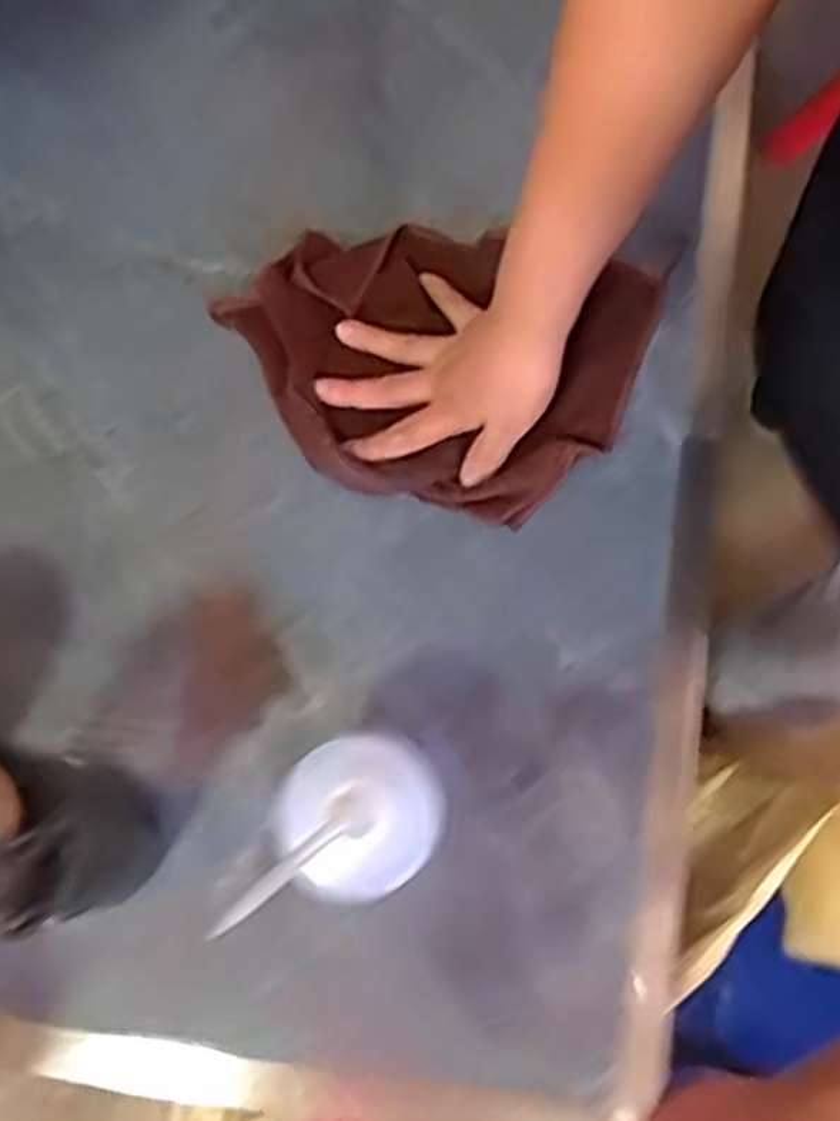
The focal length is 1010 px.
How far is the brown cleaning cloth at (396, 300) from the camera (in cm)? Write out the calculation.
Opposite edges: (208, 309), (625, 407)
Actual size ~ 27.1 cm
Size in the image = sqrt((625 - 208)**2 + (407 - 309)**2) = 428 px
Depth = focal length * actual size / size in the image = 1010 * 27.1 / 428 = 64.0 cm
